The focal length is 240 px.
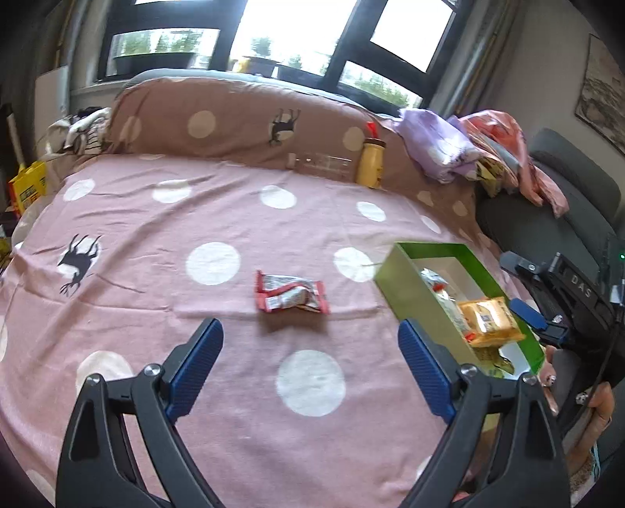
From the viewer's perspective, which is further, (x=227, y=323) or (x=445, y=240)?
(x=445, y=240)

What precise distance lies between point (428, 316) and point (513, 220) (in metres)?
0.775

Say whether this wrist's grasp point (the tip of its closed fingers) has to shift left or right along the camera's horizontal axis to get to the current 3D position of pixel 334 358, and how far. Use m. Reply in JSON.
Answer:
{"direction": "right", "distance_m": 0.022}

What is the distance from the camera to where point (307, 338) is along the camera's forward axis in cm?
24.2

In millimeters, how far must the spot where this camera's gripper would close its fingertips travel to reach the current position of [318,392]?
116

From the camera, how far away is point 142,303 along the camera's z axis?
0.202 metres

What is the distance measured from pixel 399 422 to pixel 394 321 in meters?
0.136

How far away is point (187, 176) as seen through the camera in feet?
1.255

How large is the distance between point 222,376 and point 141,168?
0.416m

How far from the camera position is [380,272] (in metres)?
0.329

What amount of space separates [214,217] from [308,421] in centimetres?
29.4

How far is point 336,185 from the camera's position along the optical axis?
538mm

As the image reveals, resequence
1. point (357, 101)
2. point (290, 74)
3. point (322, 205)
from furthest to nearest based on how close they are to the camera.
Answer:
point (357, 101) > point (290, 74) > point (322, 205)

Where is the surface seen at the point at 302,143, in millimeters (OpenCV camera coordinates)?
(-28, -281, 554)

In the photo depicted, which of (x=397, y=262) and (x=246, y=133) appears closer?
(x=397, y=262)

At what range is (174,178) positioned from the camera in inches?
14.46

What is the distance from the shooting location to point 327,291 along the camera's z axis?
301 millimetres

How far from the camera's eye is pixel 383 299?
1.047 ft

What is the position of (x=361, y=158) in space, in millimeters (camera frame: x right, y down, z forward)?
(130, -268, 609)

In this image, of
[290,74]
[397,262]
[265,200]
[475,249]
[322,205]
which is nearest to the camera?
[397,262]

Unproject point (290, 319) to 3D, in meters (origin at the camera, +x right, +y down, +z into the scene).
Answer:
(-0.025, 0.069, 0.254)

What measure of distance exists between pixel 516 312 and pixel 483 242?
63.1 cm

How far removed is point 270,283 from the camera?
0.272 m

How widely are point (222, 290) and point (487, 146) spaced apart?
912mm

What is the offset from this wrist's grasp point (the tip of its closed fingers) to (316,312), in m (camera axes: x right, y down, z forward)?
(0.004, 0.030, 0.140)

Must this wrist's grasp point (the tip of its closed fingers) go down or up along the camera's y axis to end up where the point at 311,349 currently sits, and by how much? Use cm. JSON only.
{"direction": "down", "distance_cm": 6.1}

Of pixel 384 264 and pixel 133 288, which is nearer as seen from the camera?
pixel 133 288
